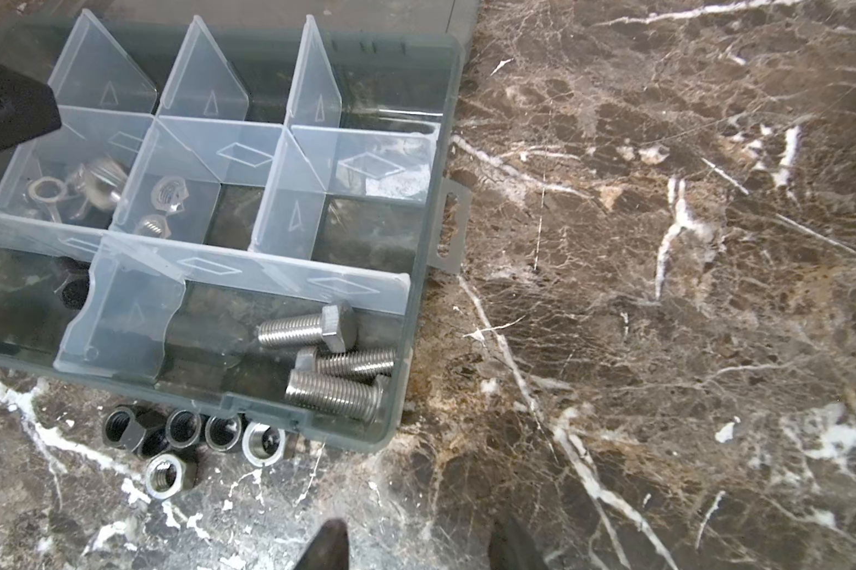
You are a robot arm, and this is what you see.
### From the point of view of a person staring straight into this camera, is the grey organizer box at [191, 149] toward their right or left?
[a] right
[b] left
a

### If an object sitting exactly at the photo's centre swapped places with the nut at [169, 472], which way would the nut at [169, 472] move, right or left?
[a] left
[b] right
b

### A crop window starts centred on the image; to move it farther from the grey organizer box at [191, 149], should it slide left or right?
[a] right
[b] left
a

